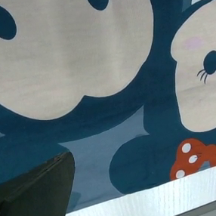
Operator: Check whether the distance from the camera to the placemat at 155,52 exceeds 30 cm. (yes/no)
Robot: No.
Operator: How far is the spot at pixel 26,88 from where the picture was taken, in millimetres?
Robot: 203 mm.
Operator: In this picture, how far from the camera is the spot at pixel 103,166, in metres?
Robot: 0.252 m.
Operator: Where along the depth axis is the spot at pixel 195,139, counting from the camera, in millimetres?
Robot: 264 mm.
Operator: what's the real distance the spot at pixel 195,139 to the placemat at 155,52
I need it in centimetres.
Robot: 9.8 cm.
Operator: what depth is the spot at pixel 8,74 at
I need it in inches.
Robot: 7.7 in.
